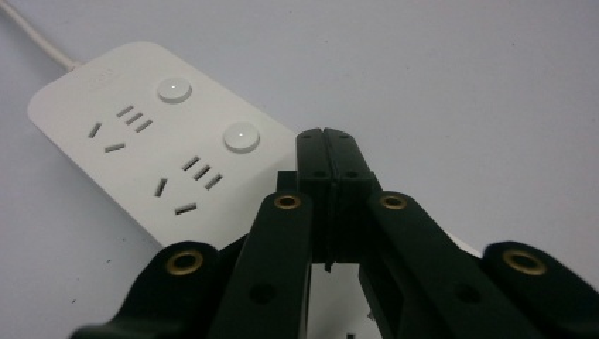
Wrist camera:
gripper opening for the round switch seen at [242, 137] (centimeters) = 1.4
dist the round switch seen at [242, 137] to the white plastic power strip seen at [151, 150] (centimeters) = 3.6
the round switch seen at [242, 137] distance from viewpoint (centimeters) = 12.5
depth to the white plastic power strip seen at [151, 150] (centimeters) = 12.2
